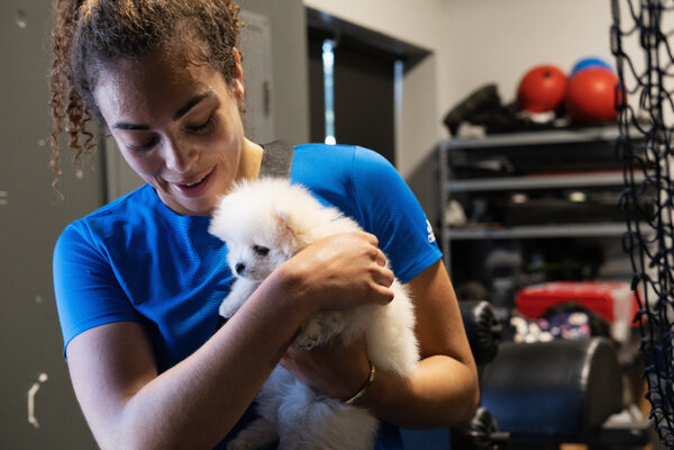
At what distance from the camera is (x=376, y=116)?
576 cm

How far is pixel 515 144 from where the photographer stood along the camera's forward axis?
5609 mm

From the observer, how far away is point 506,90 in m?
5.98

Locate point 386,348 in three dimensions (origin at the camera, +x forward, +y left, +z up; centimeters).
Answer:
(105, -8, -19)

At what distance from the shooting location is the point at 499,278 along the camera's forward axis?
5.59m

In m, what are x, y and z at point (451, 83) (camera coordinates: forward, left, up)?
(6.20, -1.02, 1.27)

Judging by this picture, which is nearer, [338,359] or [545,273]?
[338,359]

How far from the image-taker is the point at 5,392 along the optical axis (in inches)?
78.1

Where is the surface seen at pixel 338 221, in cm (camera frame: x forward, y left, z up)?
(108, 0, 1)

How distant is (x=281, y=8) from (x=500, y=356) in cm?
186

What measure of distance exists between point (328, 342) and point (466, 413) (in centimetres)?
36

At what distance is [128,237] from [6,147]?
1129mm

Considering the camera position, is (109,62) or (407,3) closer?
(109,62)

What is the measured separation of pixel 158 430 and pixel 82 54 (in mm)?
554

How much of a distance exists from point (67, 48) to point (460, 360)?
814 millimetres

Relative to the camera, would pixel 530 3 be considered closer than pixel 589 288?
No

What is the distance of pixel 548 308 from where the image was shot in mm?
4039

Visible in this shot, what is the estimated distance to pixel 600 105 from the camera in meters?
5.04

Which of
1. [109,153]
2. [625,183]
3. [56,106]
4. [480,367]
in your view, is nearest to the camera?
[625,183]

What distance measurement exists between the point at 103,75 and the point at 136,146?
11 cm

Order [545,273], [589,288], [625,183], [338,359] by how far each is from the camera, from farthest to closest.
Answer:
[545,273]
[589,288]
[338,359]
[625,183]

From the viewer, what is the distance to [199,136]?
103 cm

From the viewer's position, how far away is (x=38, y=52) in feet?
6.89
